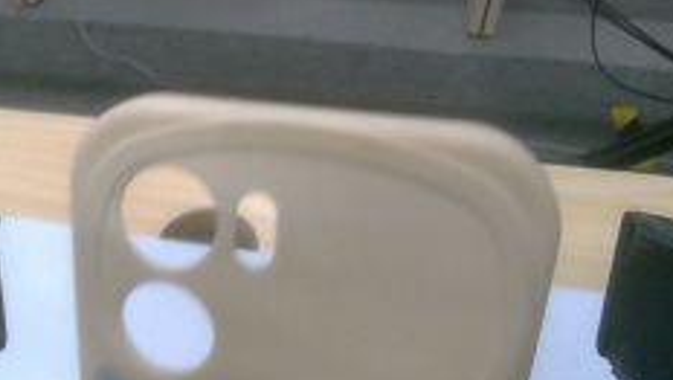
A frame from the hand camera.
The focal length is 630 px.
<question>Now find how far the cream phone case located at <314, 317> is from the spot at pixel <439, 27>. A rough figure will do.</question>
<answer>1.6 meters</answer>
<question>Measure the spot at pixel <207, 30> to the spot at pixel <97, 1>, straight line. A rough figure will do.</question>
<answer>0.3 meters</answer>
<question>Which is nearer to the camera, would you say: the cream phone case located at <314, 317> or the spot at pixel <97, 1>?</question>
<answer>the cream phone case located at <314, 317></answer>
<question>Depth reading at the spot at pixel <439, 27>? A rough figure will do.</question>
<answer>1.6 meters</answer>
